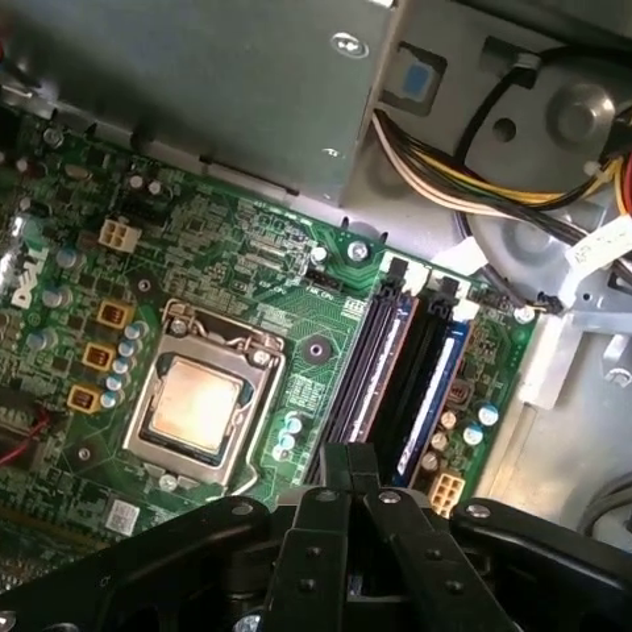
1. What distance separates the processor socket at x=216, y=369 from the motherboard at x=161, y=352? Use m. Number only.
0.023
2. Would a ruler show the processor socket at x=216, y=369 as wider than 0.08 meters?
no
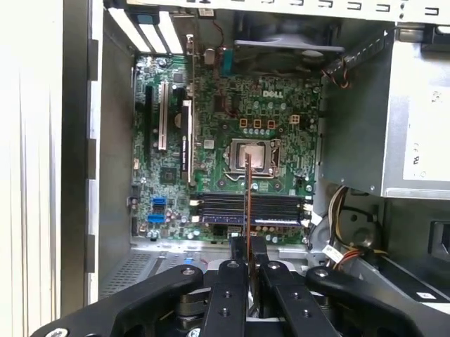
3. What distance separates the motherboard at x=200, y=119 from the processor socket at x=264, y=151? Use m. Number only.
0.095
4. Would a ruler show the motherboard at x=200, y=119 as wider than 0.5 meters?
no
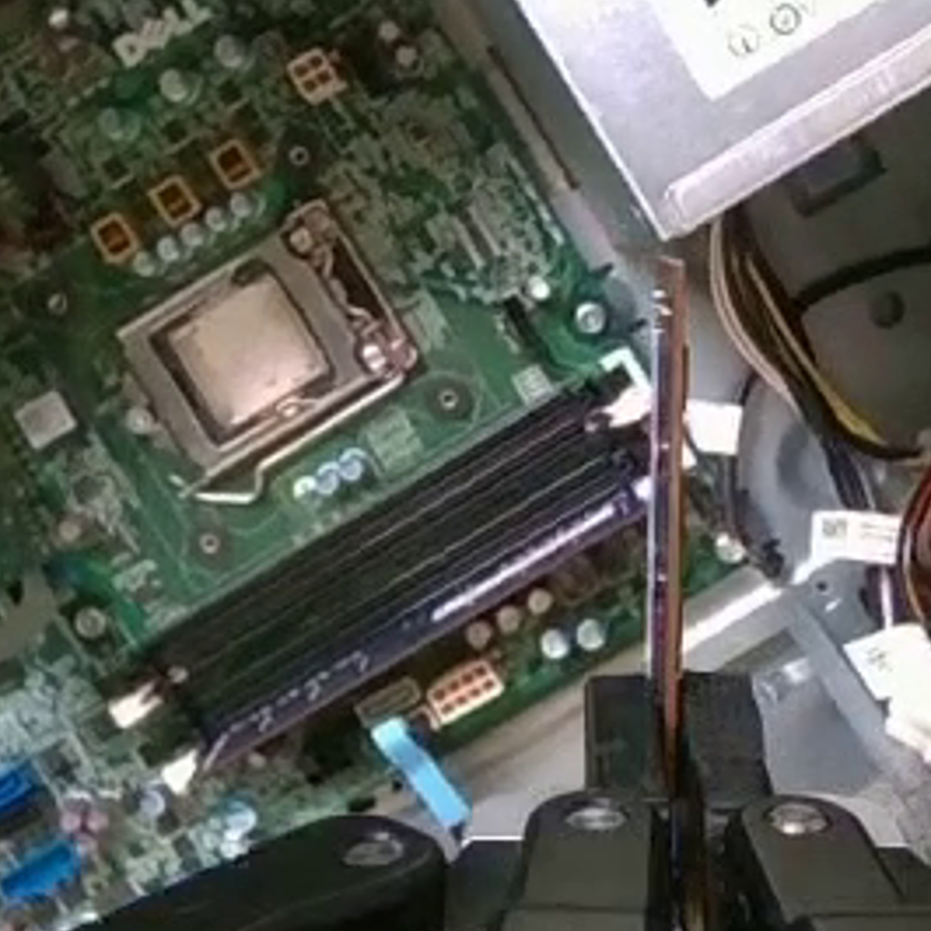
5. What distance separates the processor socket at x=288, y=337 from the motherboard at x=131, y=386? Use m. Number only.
0.044
